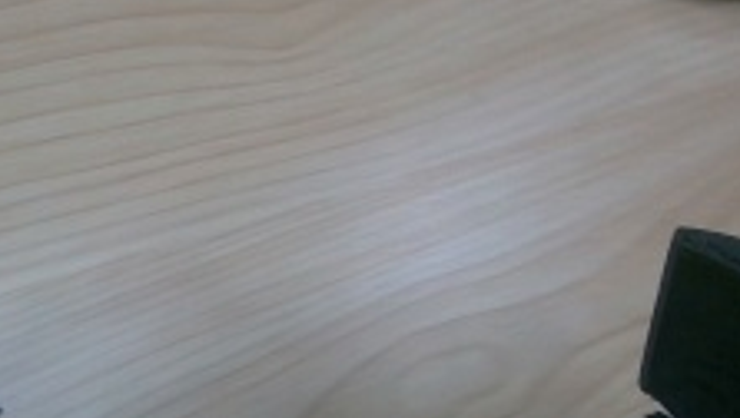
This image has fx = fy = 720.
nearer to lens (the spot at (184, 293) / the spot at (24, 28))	the spot at (184, 293)
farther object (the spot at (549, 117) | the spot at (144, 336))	the spot at (549, 117)
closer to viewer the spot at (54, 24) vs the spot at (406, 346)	the spot at (406, 346)
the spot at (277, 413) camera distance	12.7 cm
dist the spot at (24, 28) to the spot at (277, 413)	11.7 cm
